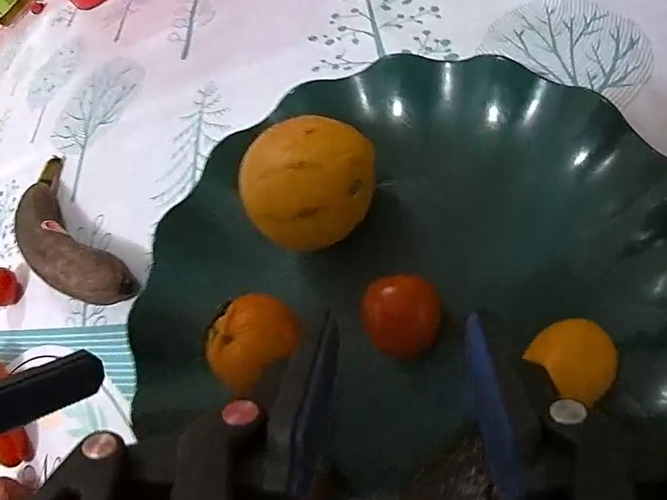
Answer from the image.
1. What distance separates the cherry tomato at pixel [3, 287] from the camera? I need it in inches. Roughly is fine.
9 in
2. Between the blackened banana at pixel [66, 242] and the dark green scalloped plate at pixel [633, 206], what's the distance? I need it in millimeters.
273 mm
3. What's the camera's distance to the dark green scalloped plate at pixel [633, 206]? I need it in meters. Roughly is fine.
0.16 m
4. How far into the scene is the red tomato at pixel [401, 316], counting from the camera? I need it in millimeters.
153 mm
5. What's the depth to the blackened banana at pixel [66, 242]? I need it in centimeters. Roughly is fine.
21 cm
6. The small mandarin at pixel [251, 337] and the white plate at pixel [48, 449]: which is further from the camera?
The white plate
